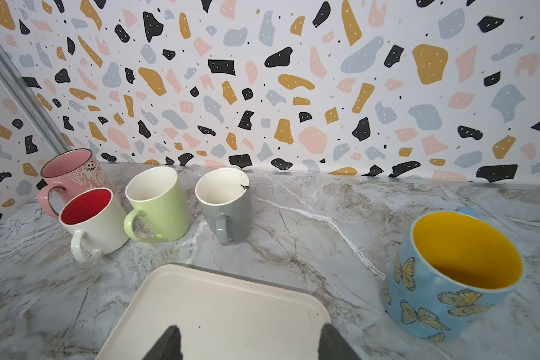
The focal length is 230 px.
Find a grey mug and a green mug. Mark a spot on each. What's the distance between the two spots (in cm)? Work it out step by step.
Grey mug: pixel (222, 188), depth ≈ 37.8 cm
Green mug: pixel (164, 212), depth ≈ 36.2 cm
Offset across the image ≈ 9.5 cm
Depth offset = 37.8 - 36.2 = 1.6 cm
Total distance = √(offset across the image² + depth offset²) = √(9.5² + 1.6²) = 9.6 cm
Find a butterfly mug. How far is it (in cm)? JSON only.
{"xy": [455, 270], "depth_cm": 26.0}
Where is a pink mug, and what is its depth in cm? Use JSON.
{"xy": [73, 172], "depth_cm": 39.4}
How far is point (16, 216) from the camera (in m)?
0.525
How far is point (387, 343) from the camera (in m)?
0.266
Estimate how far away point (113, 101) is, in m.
0.542
